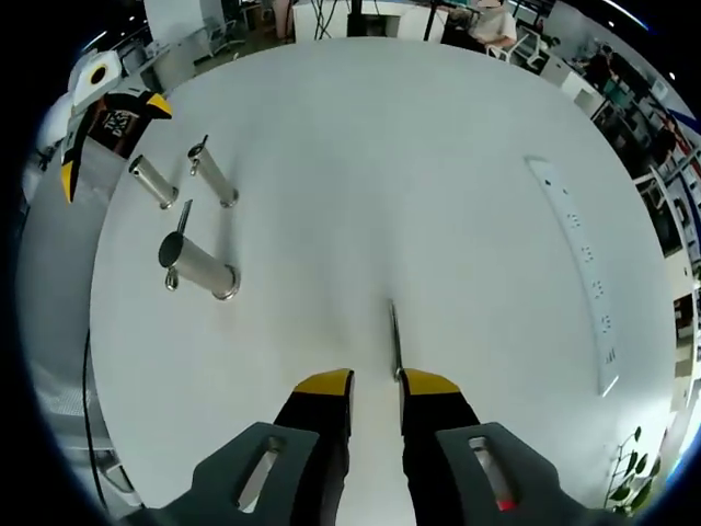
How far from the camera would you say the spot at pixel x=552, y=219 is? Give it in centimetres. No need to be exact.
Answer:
Maybe 18 centimetres.
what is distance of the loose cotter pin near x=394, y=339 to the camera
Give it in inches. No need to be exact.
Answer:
I'd say 6 inches.
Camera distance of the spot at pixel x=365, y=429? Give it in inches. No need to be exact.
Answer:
Approximately 5 inches.
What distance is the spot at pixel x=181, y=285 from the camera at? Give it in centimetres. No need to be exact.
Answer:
I'd say 14 centimetres.
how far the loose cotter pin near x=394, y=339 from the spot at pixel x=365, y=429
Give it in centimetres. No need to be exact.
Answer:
Roughly 6 centimetres in a straight line.
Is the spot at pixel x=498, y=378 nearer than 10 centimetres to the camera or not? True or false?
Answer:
False
